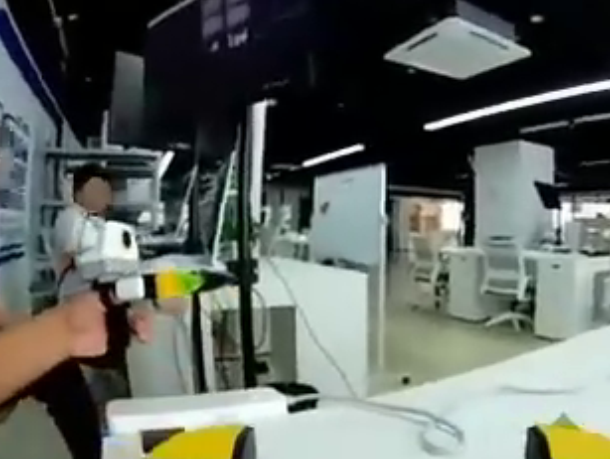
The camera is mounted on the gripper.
Depth reading at the spot at pixel (378, 239)?

around 2.38m

Estimate the distance from the camera to the flat white slab @ (197, 410).

around 0.45m

Can you measure the flat white slab @ (197, 410) to the spot at pixel (263, 336)?

around 1.62m

What's the z-distance of the spot at pixel (124, 432) from the camera?

around 0.40m

Which is further into the scene, the spot at pixel (157, 207) or the spot at pixel (263, 336)?

the spot at pixel (157, 207)

How far would I have to move to get from the spot at pixel (378, 239) to the spot at pixel (157, 207) in a straight line?

around 3.06m

Between the spot at pixel (169, 102) and the spot at pixel (601, 271), which is at greater depth?

the spot at pixel (601, 271)

